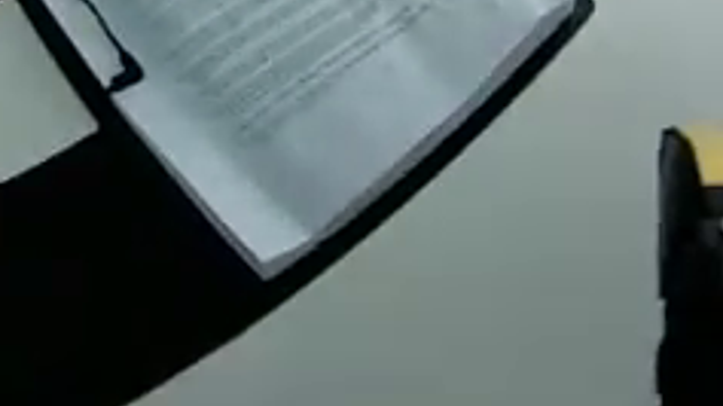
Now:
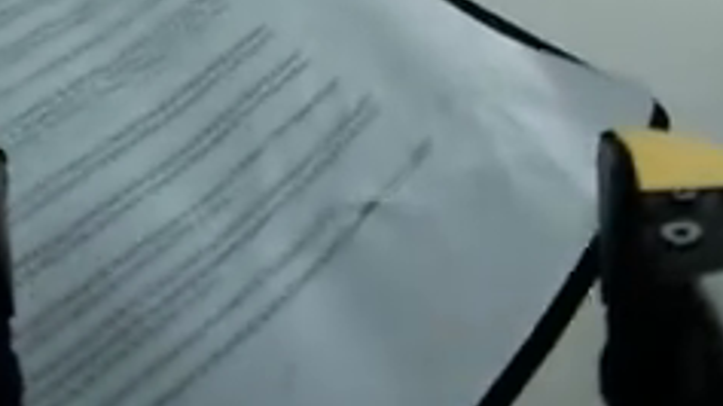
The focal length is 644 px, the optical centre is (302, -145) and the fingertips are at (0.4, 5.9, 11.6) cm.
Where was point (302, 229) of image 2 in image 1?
[394, 12]
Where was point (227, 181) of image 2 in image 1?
out of view
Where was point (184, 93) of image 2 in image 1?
out of view
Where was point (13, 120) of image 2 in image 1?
out of view
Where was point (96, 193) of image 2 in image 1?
out of view
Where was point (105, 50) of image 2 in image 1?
out of view
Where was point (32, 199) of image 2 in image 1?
out of view
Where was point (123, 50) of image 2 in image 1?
out of view
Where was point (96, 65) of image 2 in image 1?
out of view
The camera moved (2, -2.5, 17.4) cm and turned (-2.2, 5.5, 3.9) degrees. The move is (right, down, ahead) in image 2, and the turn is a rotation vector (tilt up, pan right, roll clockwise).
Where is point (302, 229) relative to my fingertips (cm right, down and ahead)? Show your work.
Match in image 1: (394, 12)
Lens distortion: too large to triangulate
Depth by eye: about 13.0 cm
Right of the camera: about 0.0 cm
Down from the camera: about 8.6 cm
From the fingertips = (right, down, depth) - fingertips = (0.0, 8.6, 13.0) - (0.4, 5.9, 11.6) = (-0.4, 2.7, 1.4) cm
If I closed now, would that point be between the fingertips? no
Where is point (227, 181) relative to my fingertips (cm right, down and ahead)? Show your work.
Match in image 1: out of view, so can't triangulate
Depth by eye: about 14.1 cm
Right of the camera: about -1.8 cm
Down from the camera: about 7.9 cm
From the fingertips = (right, down, depth) - fingertips = (-1.8, 7.9, 14.1) - (0.4, 5.9, 11.6) = (-2.2, 2.0, 2.5) cm
If I closed now, would that point be between the fingertips? no
